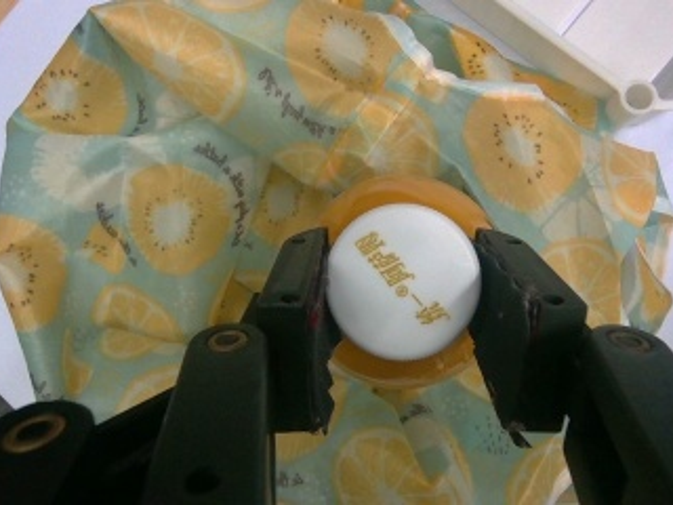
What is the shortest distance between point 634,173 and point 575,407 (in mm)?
134

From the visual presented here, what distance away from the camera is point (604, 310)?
17.5 centimetres

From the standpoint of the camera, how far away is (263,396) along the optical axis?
0.062 m

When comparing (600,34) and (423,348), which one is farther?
(600,34)

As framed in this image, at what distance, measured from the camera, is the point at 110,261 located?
21.1 cm

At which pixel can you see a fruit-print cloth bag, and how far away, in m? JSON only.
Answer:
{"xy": [156, 179], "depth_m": 0.187}

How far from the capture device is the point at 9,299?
0.606 feet

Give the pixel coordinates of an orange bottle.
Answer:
(398, 365)

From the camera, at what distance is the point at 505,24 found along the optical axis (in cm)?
22.2

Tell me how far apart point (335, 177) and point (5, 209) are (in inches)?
5.01

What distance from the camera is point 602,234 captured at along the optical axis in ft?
0.546

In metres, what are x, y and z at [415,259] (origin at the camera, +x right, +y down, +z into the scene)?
(0.016, 0.001, 0.092)

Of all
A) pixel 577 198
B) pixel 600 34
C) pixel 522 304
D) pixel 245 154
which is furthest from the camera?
pixel 600 34

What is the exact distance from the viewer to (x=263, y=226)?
0.779 ft

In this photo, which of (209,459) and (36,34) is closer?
(209,459)

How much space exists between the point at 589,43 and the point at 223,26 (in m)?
0.194

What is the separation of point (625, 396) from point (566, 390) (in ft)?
0.064

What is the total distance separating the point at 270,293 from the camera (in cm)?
8.2

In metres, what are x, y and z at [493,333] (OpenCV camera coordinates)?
(0.031, 0.016, 0.089)
